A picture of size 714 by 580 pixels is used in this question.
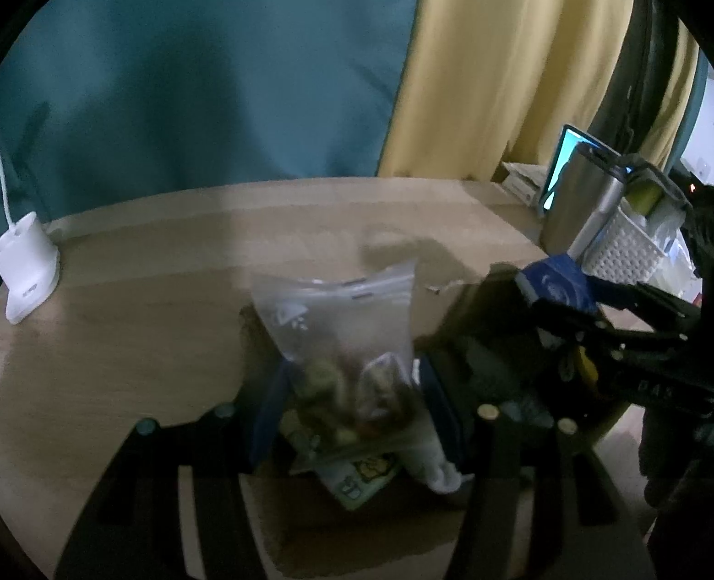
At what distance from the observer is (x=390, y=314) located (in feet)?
0.431

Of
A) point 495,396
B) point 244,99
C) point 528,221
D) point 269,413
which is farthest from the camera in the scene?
point 528,221

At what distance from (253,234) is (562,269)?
28.0 centimetres

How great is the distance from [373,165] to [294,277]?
0.235m

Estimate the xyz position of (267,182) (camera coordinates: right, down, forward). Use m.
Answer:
(-0.121, -0.145, 0.348)

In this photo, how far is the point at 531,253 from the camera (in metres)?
0.323

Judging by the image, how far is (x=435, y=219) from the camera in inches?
13.40

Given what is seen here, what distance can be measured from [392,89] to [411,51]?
6.0 centimetres

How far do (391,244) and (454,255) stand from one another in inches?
2.80

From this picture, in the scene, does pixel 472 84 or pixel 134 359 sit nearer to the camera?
pixel 134 359

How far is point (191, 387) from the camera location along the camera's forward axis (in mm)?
160

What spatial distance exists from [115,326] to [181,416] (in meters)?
0.109

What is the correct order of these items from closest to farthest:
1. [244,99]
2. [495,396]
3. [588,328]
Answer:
1. [588,328]
2. [495,396]
3. [244,99]

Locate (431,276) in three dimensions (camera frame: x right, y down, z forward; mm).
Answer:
(71, -13, 265)

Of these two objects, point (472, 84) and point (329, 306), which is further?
point (472, 84)

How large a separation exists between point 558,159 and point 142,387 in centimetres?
59.8

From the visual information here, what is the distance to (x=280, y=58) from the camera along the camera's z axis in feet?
0.719

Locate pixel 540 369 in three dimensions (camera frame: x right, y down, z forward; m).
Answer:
(0.128, 0.055, 0.160)

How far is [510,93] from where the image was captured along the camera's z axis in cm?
31.2

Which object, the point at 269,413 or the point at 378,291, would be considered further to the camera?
the point at 378,291

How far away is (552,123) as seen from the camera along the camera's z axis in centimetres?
36.3

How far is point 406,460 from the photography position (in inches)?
4.40

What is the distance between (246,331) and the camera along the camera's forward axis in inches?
5.06
